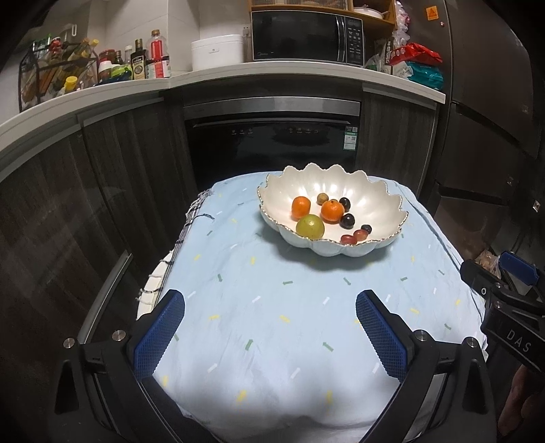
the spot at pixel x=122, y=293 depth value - 39.0cm
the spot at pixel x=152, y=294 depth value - 28.2cm
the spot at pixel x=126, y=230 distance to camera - 41.9cm
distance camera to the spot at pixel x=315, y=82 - 50.1cm
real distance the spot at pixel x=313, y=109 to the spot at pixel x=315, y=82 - 9.1cm
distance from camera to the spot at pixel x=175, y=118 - 57.3cm
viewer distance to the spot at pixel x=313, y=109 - 55.9cm
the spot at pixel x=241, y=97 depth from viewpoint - 54.3cm
